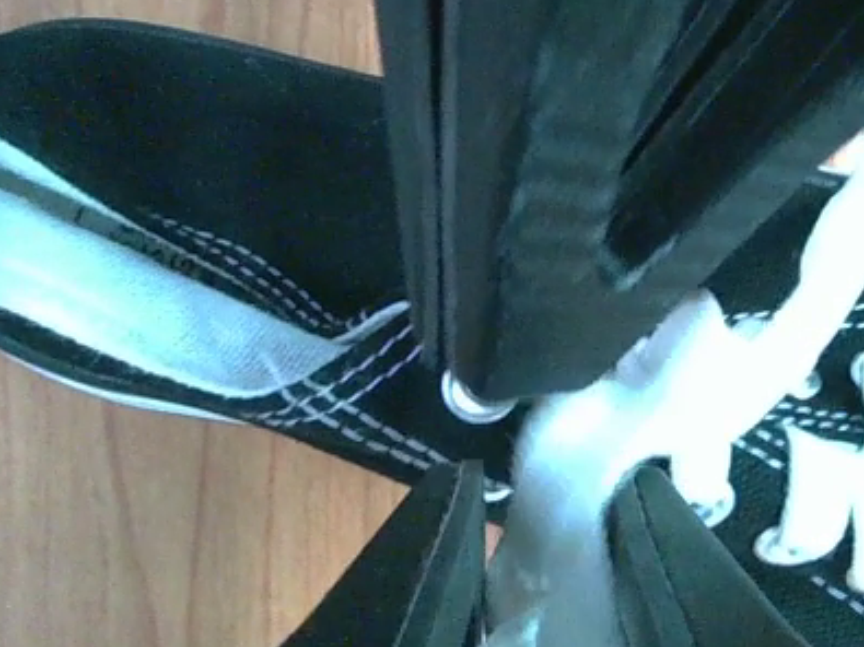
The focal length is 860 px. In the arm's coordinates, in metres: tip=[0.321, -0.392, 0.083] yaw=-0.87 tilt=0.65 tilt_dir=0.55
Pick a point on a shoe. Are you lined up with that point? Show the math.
Shoe: at (147, 210)
Where the gripper would land if lowered straight down: (547, 517)
Gap right in the picture ~ -0.057 m
Gap up in the picture ~ 0.040 m
Picture right, in the arm's axes = (cos(yaw), sin(yaw)) = (cos(-0.87), sin(-0.87)) = (0.645, -0.764)
Picture up, in the arm's axes = (-sin(yaw), cos(yaw)) = (0.764, 0.645)
Move = gap right * picture right + gap up * picture up = -0.057 * (0.645, -0.764) + 0.040 * (0.764, 0.645) = (-0.006, 0.069) m
Target = tip + move = (0.321, -0.392) + (-0.006, 0.069) = (0.315, -0.323) m
Distance to move = sqrt((-0.006)**2 + 0.069**2) = 0.069 m
Lined up (within 0.02 m)? 0.069 >= 0.02, so no
